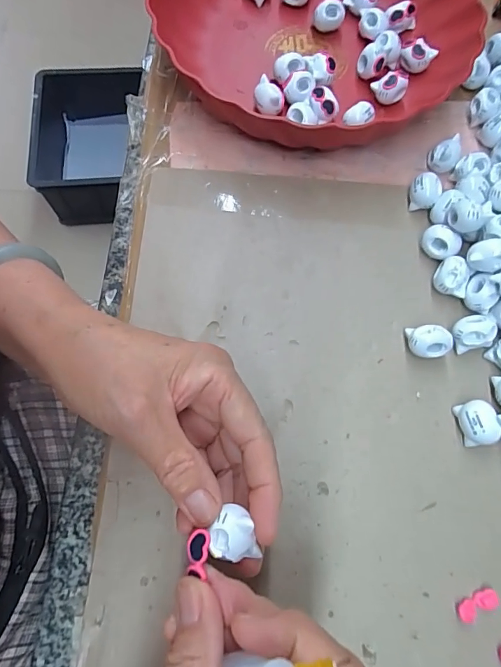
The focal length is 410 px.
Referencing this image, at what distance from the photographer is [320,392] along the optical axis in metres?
0.26

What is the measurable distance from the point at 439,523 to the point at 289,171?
25.6 cm

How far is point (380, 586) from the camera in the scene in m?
0.22

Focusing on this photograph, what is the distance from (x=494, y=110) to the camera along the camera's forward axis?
0.32 metres

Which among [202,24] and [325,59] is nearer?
[325,59]

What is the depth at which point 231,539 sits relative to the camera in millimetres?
173

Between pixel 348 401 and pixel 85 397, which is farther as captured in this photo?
pixel 348 401

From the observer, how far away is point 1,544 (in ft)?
0.85

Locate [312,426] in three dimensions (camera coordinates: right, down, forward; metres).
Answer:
(0.037, 0.057, 0.250)

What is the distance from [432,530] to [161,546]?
152 mm

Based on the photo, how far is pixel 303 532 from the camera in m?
0.23

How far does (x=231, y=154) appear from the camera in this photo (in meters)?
0.31

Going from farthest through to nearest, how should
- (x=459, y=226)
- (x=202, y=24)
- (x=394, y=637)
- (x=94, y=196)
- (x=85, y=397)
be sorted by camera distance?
(x=94, y=196) → (x=202, y=24) → (x=459, y=226) → (x=394, y=637) → (x=85, y=397)

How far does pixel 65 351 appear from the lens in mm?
188

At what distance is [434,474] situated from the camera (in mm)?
246

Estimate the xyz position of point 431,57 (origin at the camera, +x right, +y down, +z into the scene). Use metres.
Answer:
(0.148, -0.225, 0.338)

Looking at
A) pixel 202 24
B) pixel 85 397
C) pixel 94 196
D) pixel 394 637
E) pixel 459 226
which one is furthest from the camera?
pixel 94 196

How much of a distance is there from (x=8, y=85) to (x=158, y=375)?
1.93 meters

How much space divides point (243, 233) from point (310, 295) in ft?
0.21

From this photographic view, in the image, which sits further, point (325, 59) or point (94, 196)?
point (94, 196)

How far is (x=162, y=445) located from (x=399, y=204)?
9.75 inches

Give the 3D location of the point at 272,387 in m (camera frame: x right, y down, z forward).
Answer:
(0.014, 0.034, 0.257)
